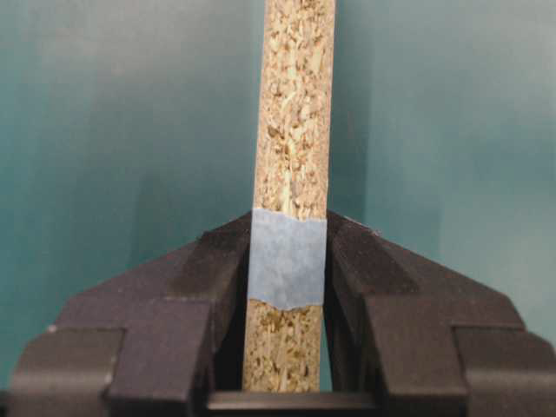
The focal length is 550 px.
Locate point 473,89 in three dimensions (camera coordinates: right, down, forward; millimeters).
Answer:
(53, -30, 142)

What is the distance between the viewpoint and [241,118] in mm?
136

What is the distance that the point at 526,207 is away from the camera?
0.137 m

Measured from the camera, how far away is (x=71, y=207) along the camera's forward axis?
0.130 metres

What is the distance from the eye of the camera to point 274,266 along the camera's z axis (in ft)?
0.316

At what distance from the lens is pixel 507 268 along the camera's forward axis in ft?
0.440

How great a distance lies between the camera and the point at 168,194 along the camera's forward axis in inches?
5.20

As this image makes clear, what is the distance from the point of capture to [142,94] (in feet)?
0.446

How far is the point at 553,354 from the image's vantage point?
0.067 meters

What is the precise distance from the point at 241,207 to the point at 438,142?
0.052 m

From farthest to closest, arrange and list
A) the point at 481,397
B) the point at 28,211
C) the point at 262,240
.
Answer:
the point at 28,211, the point at 262,240, the point at 481,397

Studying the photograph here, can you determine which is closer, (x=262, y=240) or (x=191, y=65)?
(x=262, y=240)

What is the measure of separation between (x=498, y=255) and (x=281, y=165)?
63mm

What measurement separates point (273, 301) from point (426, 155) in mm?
68

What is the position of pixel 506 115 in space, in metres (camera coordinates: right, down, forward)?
(0.061, -0.023, 0.141)

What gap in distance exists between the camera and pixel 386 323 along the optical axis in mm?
73

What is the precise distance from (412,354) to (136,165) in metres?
0.086

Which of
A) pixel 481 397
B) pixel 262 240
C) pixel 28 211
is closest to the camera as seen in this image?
pixel 481 397

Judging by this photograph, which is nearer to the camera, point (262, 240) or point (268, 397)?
point (268, 397)

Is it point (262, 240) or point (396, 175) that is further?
point (396, 175)

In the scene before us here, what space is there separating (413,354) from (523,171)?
0.089m

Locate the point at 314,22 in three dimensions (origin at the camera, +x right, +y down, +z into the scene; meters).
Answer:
(0.010, -0.038, 0.115)

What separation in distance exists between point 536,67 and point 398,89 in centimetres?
3.8
